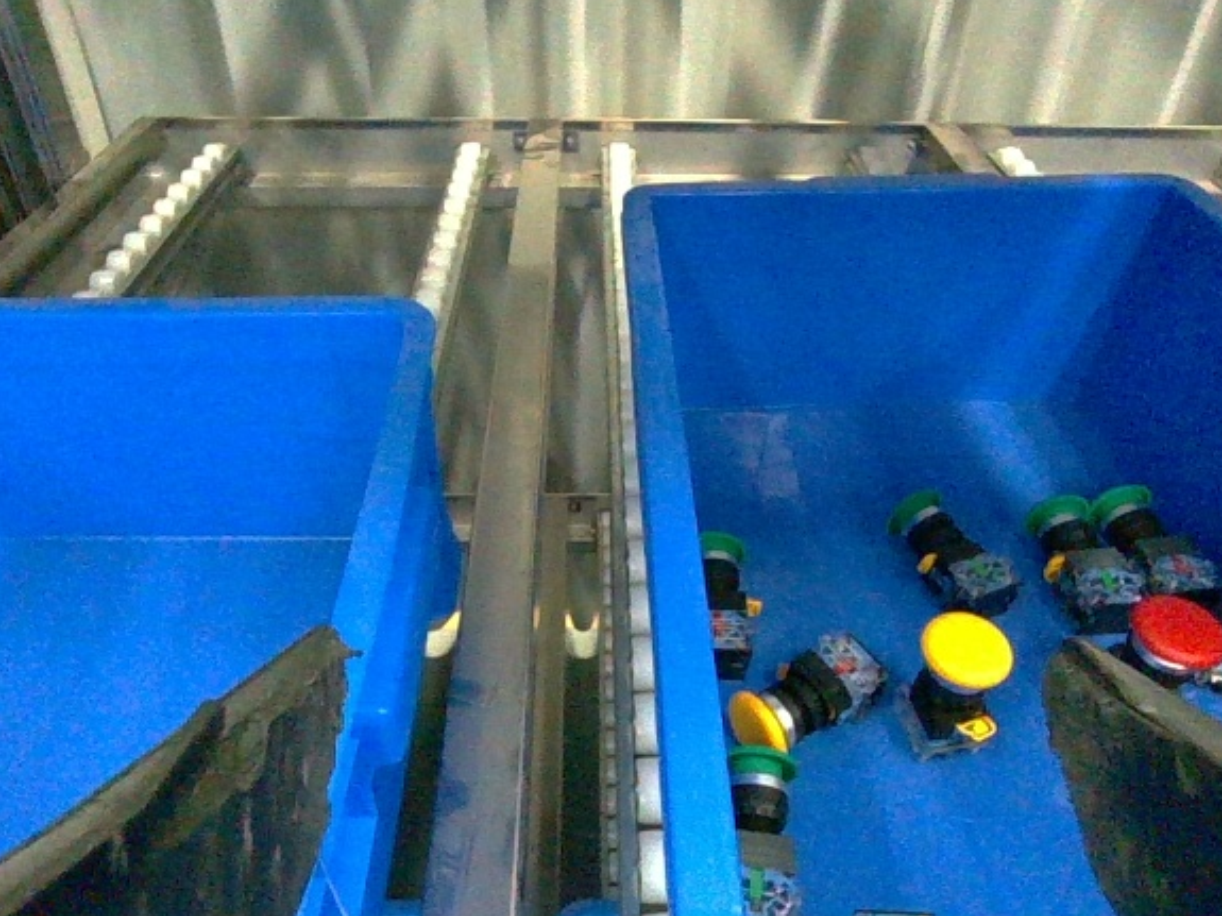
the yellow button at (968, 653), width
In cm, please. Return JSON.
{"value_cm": 3.9}
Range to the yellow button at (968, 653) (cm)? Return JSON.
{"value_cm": 38.0}
